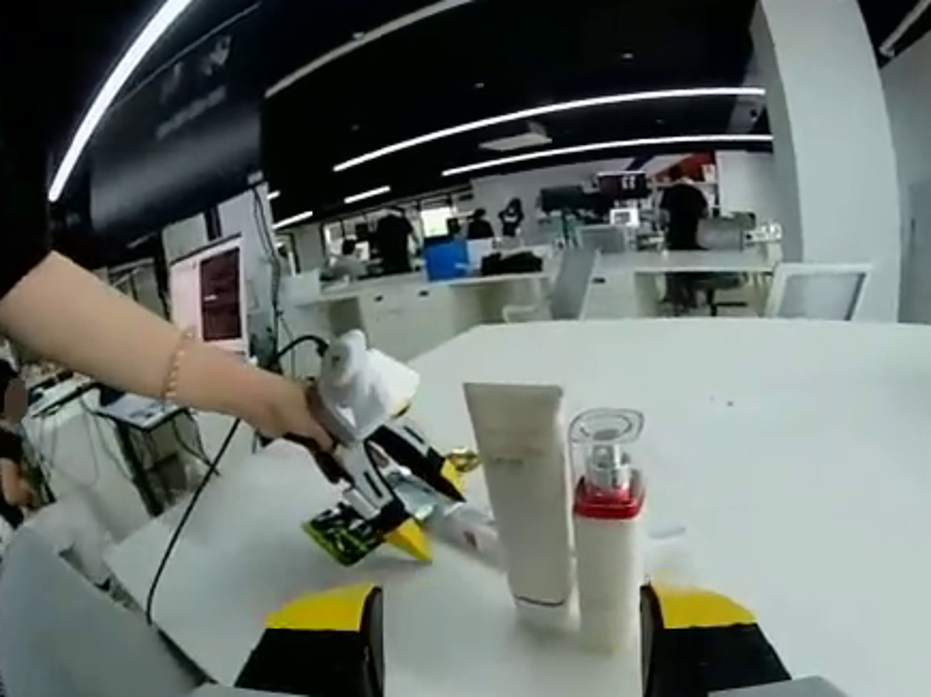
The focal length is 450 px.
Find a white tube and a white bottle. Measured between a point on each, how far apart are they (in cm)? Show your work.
White tube: at (514, 420), depth ≈ 25.2 cm
White bottle: at (611, 486), depth ≈ 23.4 cm
Gap in the image plane ≈ 6.2 cm
Depth gap = 25.2 - 23.4 = 1.8 cm
Straight-line distance = sqrt(gap in the image plane^2 + depth gap^2) = sqrt(6.2^2 + 1.8^2) = 6.5 cm
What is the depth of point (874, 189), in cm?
188.2
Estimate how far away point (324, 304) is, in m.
3.654
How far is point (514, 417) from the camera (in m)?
0.251
